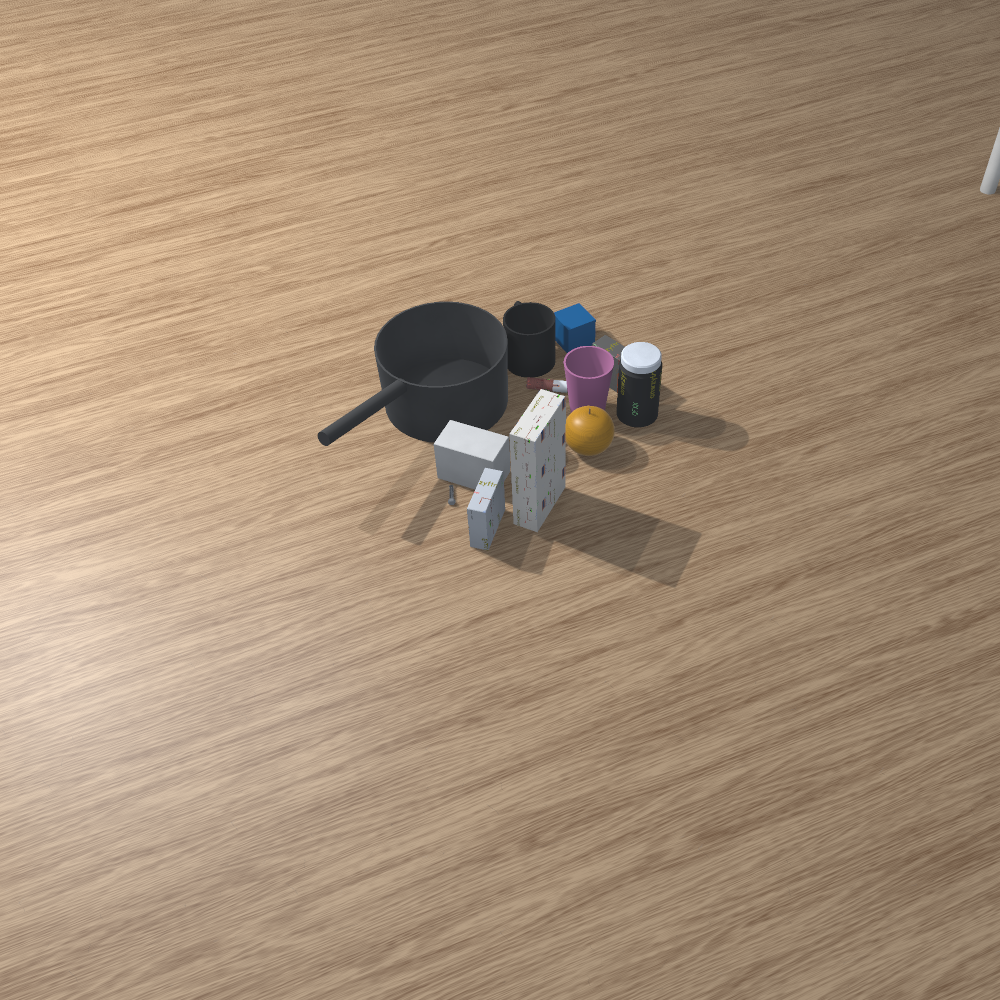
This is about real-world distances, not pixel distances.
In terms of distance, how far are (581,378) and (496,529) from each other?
259 millimetres

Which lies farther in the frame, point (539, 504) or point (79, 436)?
point (79, 436)

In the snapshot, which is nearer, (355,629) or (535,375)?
(355,629)

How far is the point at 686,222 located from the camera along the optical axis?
202.1 cm

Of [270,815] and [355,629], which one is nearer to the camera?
[270,815]

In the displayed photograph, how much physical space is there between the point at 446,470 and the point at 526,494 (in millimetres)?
158

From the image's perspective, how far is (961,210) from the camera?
2.013 metres

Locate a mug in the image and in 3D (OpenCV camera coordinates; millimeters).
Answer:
(530, 347), at (47, -237, 1702)

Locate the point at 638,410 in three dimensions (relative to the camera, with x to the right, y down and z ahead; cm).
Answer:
(20.6, -13.3, 162.8)

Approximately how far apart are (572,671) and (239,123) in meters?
1.541

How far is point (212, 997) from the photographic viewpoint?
44.26 inches

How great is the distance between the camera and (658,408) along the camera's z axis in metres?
1.657

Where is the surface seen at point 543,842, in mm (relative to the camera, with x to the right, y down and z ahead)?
(49, 383, 1223)

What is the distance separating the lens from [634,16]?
2602mm

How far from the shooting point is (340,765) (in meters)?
1.297

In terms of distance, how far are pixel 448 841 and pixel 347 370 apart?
83.1 centimetres

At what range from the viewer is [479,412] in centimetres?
163.1

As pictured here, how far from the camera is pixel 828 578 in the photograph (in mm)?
1455

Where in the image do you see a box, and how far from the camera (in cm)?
(486, 509), 145.5 cm
